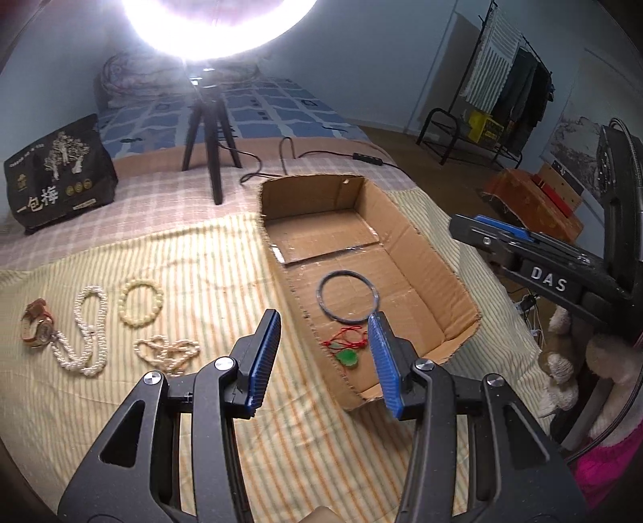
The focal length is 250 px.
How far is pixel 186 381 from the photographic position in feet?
0.227

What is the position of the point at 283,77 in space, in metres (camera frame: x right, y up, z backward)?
(-0.243, 1.112, -1.262)

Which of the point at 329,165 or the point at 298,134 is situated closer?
the point at 329,165

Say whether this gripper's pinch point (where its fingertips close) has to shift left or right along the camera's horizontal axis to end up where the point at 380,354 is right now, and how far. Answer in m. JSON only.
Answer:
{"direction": "right", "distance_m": 0.023}

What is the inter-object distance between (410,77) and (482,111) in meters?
0.677

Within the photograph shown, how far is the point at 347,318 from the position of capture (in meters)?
0.256

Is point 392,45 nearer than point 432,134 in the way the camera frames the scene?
Yes

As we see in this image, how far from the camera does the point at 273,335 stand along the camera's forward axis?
0.104 metres

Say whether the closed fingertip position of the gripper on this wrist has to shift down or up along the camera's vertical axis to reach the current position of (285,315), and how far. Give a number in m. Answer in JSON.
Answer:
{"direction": "down", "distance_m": 0.027}

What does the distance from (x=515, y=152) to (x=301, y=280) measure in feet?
8.904

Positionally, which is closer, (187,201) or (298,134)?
(187,201)

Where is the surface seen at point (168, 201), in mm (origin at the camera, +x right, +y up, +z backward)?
(-234, 79, -319)

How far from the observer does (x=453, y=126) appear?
178.0 centimetres

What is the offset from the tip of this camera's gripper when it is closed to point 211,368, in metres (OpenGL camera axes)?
(-0.038, -0.004, 0.059)

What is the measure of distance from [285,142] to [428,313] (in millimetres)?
456

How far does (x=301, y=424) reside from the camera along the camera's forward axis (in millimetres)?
178

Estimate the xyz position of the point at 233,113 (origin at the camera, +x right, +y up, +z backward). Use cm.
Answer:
(-27.9, 44.1, -65.4)

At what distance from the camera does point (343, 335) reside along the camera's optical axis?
0.792ft

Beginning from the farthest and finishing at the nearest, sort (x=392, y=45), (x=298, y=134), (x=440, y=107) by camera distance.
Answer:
(x=440, y=107)
(x=392, y=45)
(x=298, y=134)

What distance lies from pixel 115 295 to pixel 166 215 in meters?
0.139

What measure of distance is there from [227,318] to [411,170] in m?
1.459

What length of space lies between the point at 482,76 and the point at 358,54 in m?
0.954

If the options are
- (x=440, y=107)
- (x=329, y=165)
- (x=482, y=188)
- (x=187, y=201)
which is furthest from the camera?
(x=440, y=107)

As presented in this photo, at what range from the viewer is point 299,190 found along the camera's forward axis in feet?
1.044

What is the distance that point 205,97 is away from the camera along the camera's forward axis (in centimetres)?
26.4

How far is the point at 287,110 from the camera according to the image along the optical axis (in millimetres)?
744

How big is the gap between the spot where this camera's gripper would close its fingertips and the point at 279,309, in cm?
12.7
